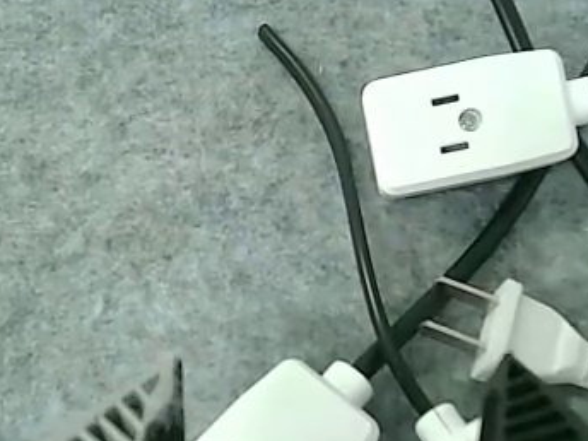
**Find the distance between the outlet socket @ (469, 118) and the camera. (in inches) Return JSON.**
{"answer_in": 7.7}

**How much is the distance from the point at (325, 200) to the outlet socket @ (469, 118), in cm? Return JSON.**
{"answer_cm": 4.4}

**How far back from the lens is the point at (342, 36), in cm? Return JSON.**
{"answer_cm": 23.8}

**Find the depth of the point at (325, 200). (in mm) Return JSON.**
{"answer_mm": 212}

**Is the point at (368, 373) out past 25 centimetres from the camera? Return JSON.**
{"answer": false}

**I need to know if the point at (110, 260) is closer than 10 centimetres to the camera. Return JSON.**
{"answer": false}

